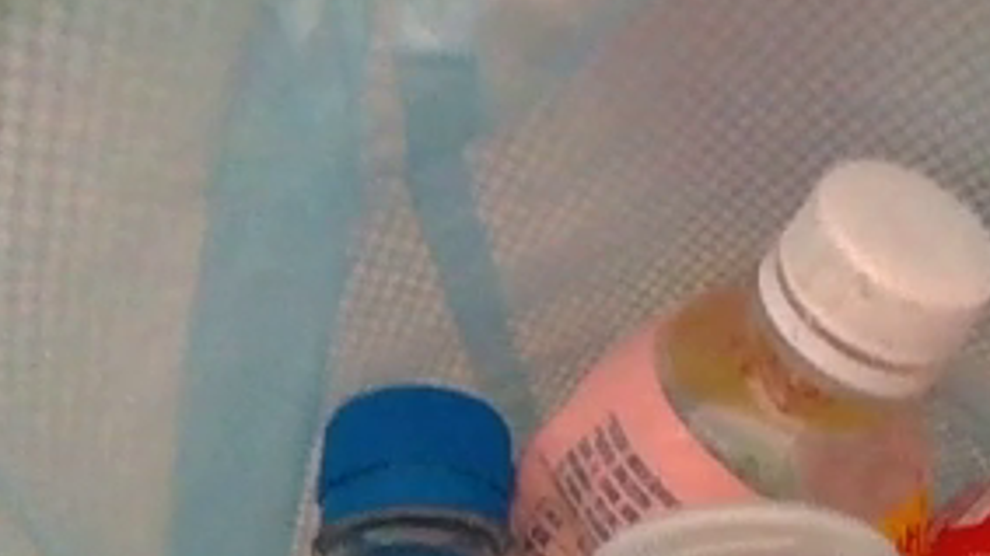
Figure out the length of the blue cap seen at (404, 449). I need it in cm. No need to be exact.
3 centimetres
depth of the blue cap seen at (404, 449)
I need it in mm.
202 millimetres
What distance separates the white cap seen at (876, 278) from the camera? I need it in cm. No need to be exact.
18 centimetres
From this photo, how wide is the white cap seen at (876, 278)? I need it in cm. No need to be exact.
3 centimetres
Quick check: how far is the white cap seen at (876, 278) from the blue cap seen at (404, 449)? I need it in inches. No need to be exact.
3 inches
